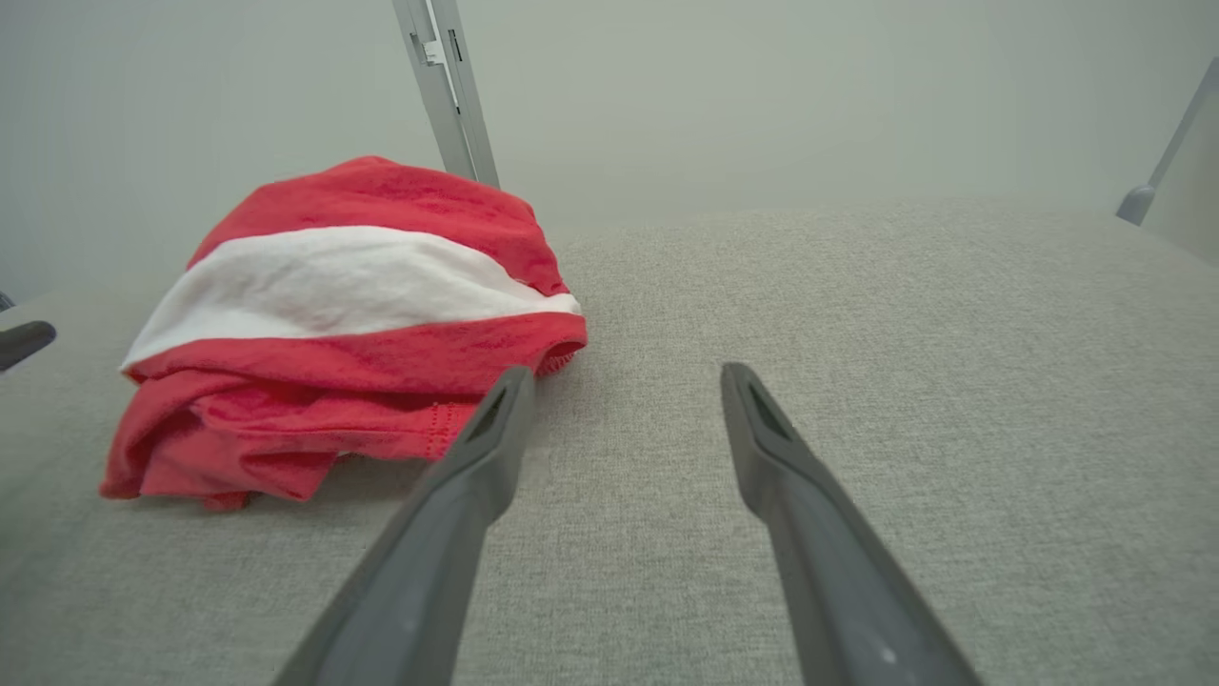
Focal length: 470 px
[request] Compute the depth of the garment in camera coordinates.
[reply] 16.3 cm
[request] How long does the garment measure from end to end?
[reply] 16.6 cm
